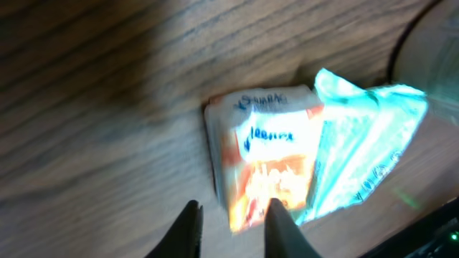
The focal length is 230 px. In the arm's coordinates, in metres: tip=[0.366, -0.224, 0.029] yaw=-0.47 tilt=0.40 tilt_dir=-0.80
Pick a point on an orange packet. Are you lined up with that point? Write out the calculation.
Orange packet: pixel (265, 161)
Going straight down, the gripper lands at: (201, 154)
Error right in the image ≈ 0.023 m
Error up in the image ≈ 0.010 m (measured parallel to the ground, though from here the point appears below the landing spot)
Image right, in the arm's axes = (cos(yaw), sin(yaw)) = (cos(-0.47), sin(-0.47)) = (0.892, -0.453)
Image up, in the arm's axes = (-sin(yaw), cos(yaw)) = (0.453, 0.892)
Move = error right × image right + error up × image up = 0.023 × (0.892, -0.453) + 0.010 × (0.453, 0.892) = (0.025, -0.001) m
Target = tip + move = (0.366, -0.224) + (0.025, -0.001) = (0.391, -0.225) m
Length of the move = √(0.025² + (-0.001)²) = 0.025 m
Lined up (within 0.02 m)? 0.025 ≥ 0.02, so no
